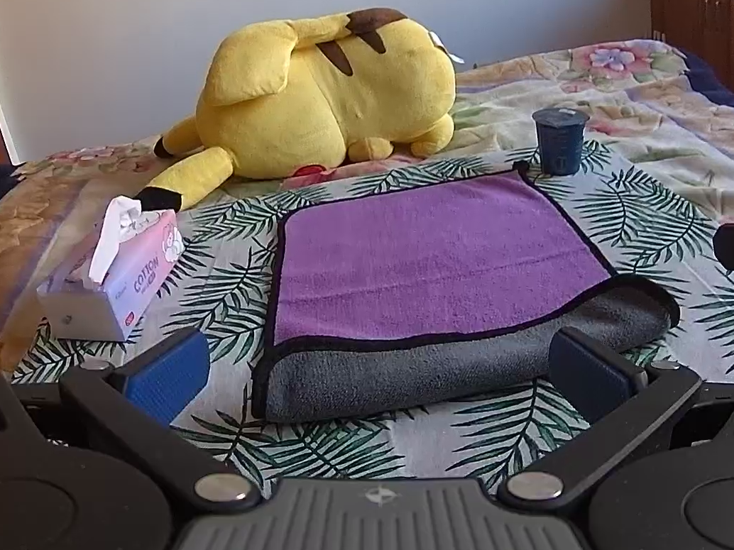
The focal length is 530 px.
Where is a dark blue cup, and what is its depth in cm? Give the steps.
Pixel: (559, 139)
Edge pixels: (554, 176), (561, 108)
Span in the image = √((561 - 554)² + (176 - 108)²) = 68 px
Real span ≈ 8.1 cm
Depth = focal length × real span / span in the image = 530 × 8.1 / 68 = 63.1 cm
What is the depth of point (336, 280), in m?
0.45
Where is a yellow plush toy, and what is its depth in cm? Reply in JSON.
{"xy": [328, 95], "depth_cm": 72.7}
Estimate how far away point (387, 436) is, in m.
0.30
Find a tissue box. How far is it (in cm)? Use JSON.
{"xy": [115, 279], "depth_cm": 40.4}
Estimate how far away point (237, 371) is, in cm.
36.5
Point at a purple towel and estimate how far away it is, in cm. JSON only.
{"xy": [434, 257], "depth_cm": 46.9}
